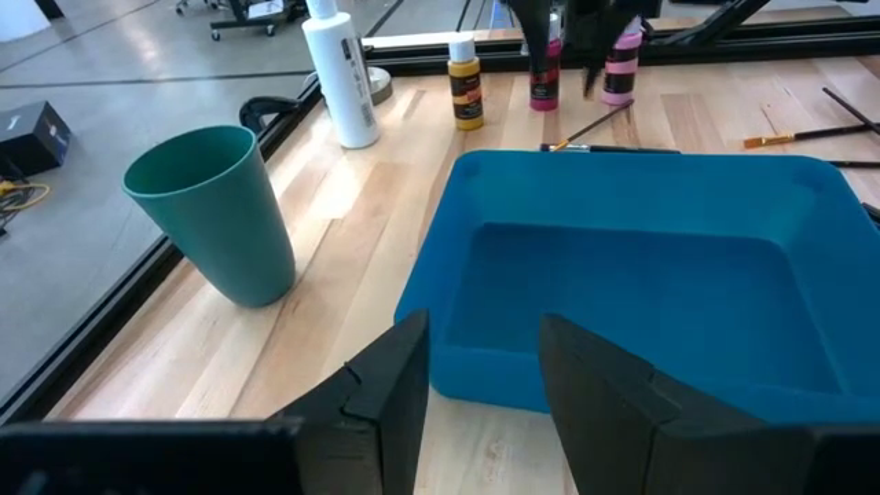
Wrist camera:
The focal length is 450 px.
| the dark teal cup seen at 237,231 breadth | 7.9 centimetres |
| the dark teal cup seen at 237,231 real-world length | 13.1 centimetres |
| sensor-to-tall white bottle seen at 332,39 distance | 43.3 centimetres |
